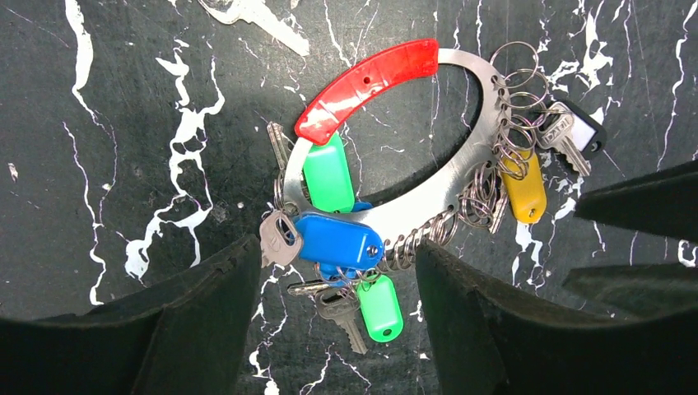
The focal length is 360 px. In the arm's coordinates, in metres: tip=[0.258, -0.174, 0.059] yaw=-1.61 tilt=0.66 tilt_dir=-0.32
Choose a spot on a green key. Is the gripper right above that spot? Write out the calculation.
Green key: pixel (381, 313)
Spot straight below the gripper: (326, 225)
Offset right in the image ≈ 0.035 m
Offset up in the image ≈ -0.061 m
Image right, in the arm's axes = (cos(yaw), sin(yaw)) = (cos(-1.61), sin(-1.61)) = (-0.039, -0.999)
Image up, in the arm's axes = (-sin(yaw), cos(yaw)) = (0.999, -0.039)
Move = offset right × image right + offset up × image up = 0.035 × (-0.039, -0.999) + (-0.061) × (0.999, -0.039) = (-0.062, -0.033) m
Goal = tip + move = (0.258, -0.174) + (-0.062, -0.033) = (0.196, -0.207) m
Distance to move = √((-0.062)² + (-0.033)²) = 0.070 m
Lined up (within 0.02 m)? 0.070 ≥ 0.02, so no
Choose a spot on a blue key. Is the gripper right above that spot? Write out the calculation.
Blue key: pixel (342, 244)
Spot straight below the gripper: (326, 225)
Offset right in the image ≈ 0.008 m
Offset up in the image ≈ -0.011 m
Image right, in the arm's axes = (cos(yaw), sin(yaw)) = (cos(-1.61), sin(-1.61)) = (-0.039, -0.999)
Image up, in the arm's axes = (-sin(yaw), cos(yaw)) = (0.999, -0.039)
Move = offset right × image right + offset up × image up = 0.008 × (-0.039, -0.999) + (-0.011) × (0.999, -0.039) = (-0.011, -0.008) m
Goal = tip + move = (0.258, -0.174) + (-0.011, -0.008) = (0.247, -0.182) m
Distance to move = √((-0.011)² + (-0.008)²) = 0.014 m
Lined up (within 0.02 m)? 0.014 < 0.02, so yes
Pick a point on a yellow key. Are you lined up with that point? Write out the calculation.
Yellow key: pixel (524, 189)
Spot straight below the gripper: (326, 225)
Offset right in the image ≈ 0.120 m
Offset up in the image ≈ 0.011 m
Image right, in the arm's axes = (cos(yaw), sin(yaw)) = (cos(-1.61), sin(-1.61)) = (-0.039, -0.999)
Image up, in the arm's axes = (-sin(yaw), cos(yaw)) = (0.999, -0.039)
Move = offset right × image right + offset up × image up = 0.120 × (-0.039, -0.999) + 0.011 × (0.999, -0.039) = (0.006, -0.120) m
Goal = tip + move = (0.258, -0.174) + (0.006, -0.120) = (0.264, -0.294) m
Distance to move = √(0.006² + (-0.120)²) = 0.120 m
Lined up (within 0.02 m)? 0.120 ≥ 0.02, so no
